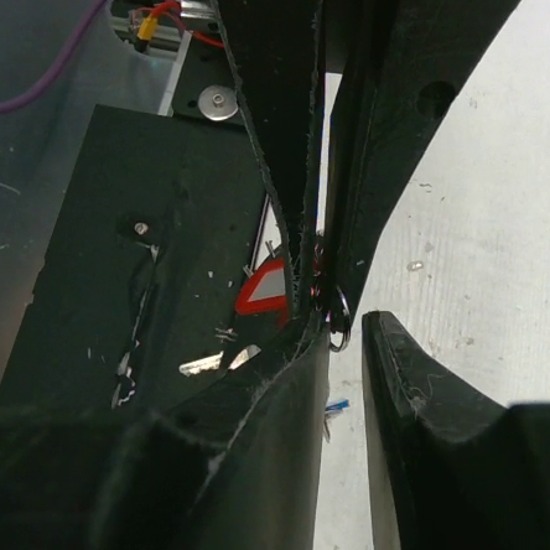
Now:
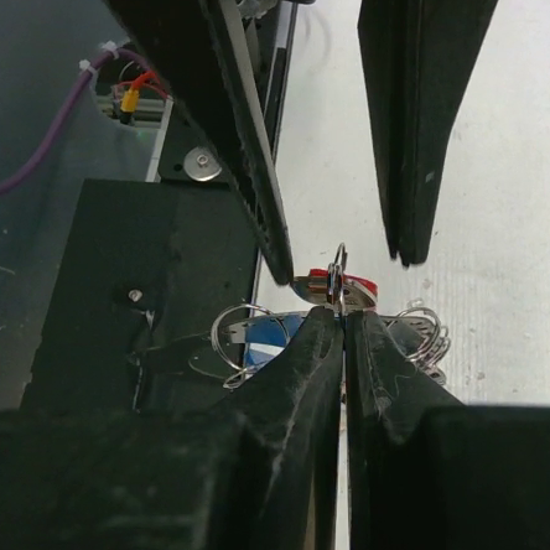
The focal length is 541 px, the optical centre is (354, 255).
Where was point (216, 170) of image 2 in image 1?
[231, 111]
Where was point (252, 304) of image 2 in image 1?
[255, 250]
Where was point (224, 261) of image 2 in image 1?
[232, 204]
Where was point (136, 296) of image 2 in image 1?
[142, 230]
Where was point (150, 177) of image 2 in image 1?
[163, 111]
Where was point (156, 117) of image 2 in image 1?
[172, 46]
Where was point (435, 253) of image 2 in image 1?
[439, 218]
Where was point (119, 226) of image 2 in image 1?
[128, 157]
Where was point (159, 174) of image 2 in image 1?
[172, 108]
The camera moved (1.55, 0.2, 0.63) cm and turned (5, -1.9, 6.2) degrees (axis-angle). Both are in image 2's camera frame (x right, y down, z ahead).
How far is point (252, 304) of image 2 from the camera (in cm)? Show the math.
In image 1: (255, 250)
Lens distortion: small
Without the rotation = (255, 250) rotated by (-5, 1.9, -6.2) degrees = (276, 307)
Disparity in x = 276 - 252 = 24 px
Pixels from centre = 276 - 354 = -78 px
Depth = (focal length * move right - pixels from centre * move ahead) / disparity = (541 * 1.55 - (-78) * 0.63) / 24 = (838.55 - (-49.14)) / 24 = 887.69 / 24 = 37.0 cm
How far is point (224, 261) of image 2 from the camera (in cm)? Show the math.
In image 1: (232, 204)
Lens distortion: small
Without the rotation = (232, 204) rotated by (-5, 1.9, -6.2) degrees = (249, 264)
Disparity in x = 249 - 224 = 25 px
Pixels from centre = 249 - 354 = -105 px
Depth = (focal length * move right - pixels from centre * move ahead) / disparity = (541 * 1.55 - (-105) * 0.63) / 25 = (838.55 - (-66.15)) / 25 = 904.7 / 25 = 36.2 cm
